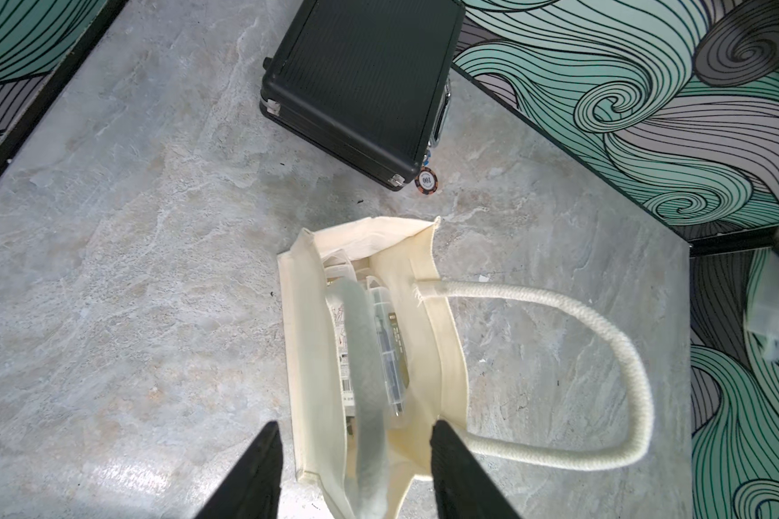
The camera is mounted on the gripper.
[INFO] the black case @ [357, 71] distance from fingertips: 39.4 centimeters.
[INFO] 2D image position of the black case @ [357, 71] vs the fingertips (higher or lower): Higher.
